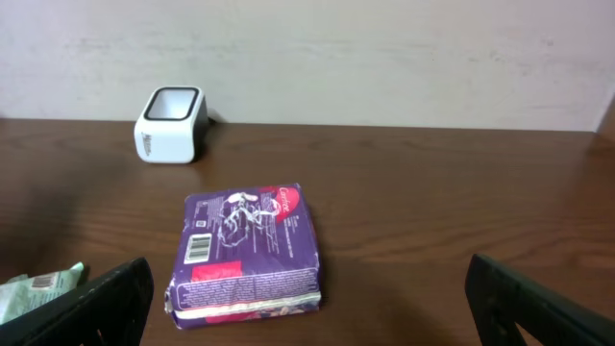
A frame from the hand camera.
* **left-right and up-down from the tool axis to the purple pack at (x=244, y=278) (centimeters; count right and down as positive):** -4.3, 8.9
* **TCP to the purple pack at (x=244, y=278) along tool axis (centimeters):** 9.7
